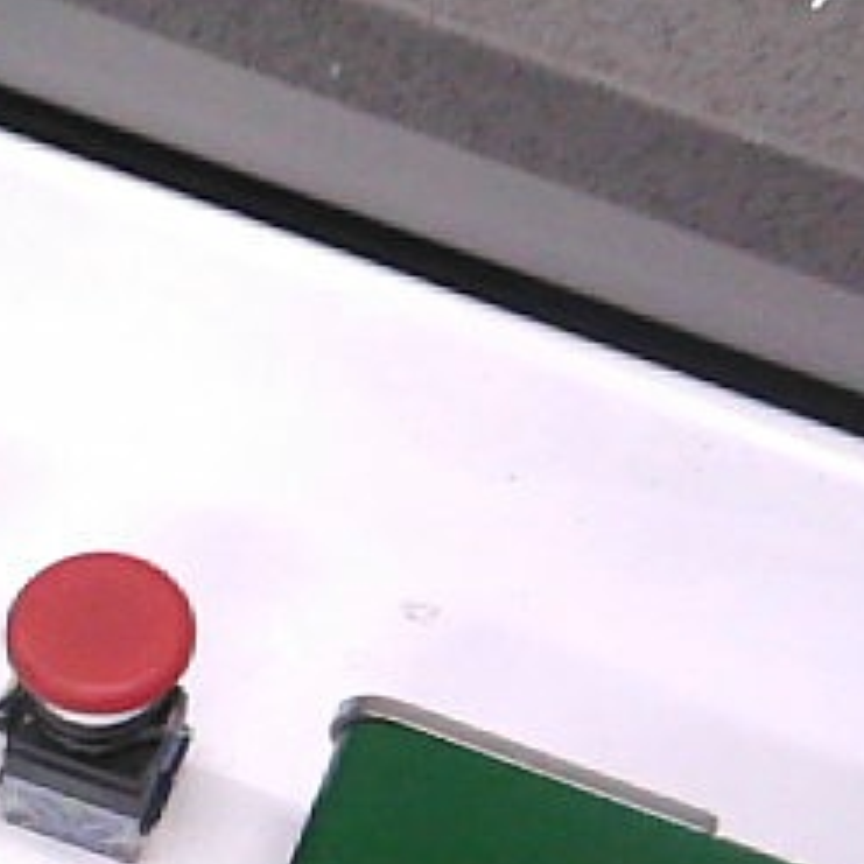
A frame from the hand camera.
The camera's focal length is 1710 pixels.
**What gripper opening do I need for the red button (cm)? Number only.**
3.7

**Camera-to-red button range (cm)? Number only.**
35.0

